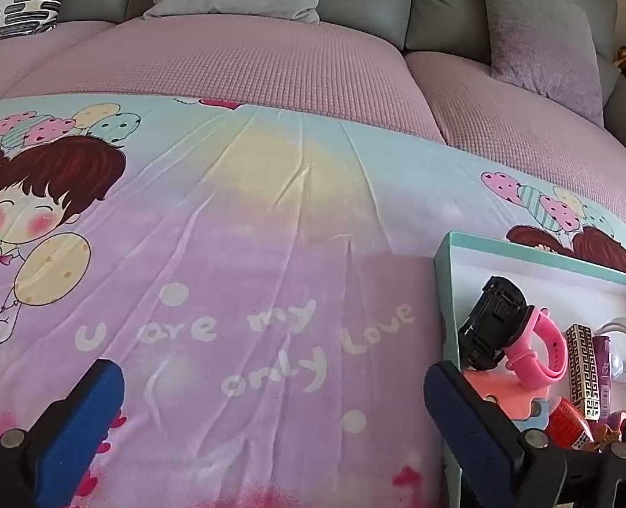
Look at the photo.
Report the depth value at the point at x=443, y=185.
Answer: The point at x=443, y=185 appears at a camera distance of 329 millimeters.
Which object, the point at x=194, y=454 or the point at x=87, y=55, has more distance to the camera?
Answer: Depth comparison of the point at x=194, y=454 and the point at x=87, y=55: the farther is the point at x=87, y=55.
How far is the point at x=217, y=252 from where the picture was taken?
Answer: Relative to the camera, the point at x=217, y=252 sits at a depth of 238 millimeters.
